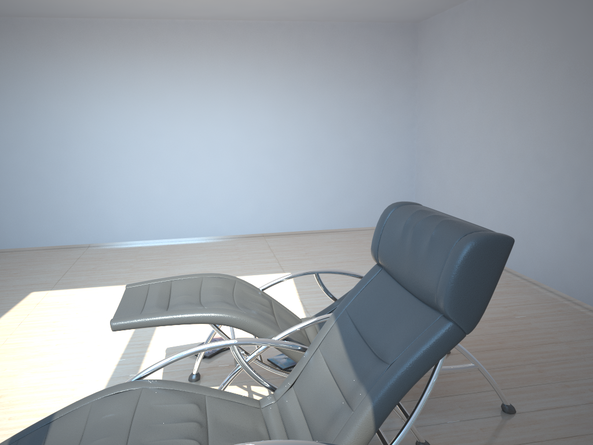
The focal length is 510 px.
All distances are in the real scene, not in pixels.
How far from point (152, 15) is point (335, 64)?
2480 millimetres

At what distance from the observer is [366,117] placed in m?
7.36

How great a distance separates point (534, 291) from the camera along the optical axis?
4.80 metres

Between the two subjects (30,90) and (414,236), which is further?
(30,90)

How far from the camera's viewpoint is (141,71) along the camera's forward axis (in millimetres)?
6686

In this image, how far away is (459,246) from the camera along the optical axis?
1.59m

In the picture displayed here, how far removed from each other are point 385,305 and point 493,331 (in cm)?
230

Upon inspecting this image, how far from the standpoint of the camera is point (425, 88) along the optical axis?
7144mm

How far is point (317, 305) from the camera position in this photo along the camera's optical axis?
457 cm

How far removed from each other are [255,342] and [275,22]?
5.63 m

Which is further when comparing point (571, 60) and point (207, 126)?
point (207, 126)

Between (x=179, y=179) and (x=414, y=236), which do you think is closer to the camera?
(x=414, y=236)

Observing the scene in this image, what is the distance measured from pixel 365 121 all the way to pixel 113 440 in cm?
620

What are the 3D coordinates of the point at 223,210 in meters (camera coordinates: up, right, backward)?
(0.17, -1.03, -7.22)

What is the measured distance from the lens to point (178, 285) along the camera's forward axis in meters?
2.94

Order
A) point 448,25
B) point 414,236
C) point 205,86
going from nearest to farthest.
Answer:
point 414,236
point 448,25
point 205,86

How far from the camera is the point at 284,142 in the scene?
23.6ft

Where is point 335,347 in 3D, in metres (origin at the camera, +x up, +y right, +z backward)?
(-0.51, 0.16, -2.10)

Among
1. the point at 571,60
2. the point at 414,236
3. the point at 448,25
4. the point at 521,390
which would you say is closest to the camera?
the point at 414,236

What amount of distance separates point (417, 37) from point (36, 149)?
538cm

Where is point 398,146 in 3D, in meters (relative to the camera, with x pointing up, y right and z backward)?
(1.11, 1.50, -7.53)

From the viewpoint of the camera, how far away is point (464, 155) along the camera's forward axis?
6213 millimetres

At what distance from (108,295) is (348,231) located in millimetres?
3733
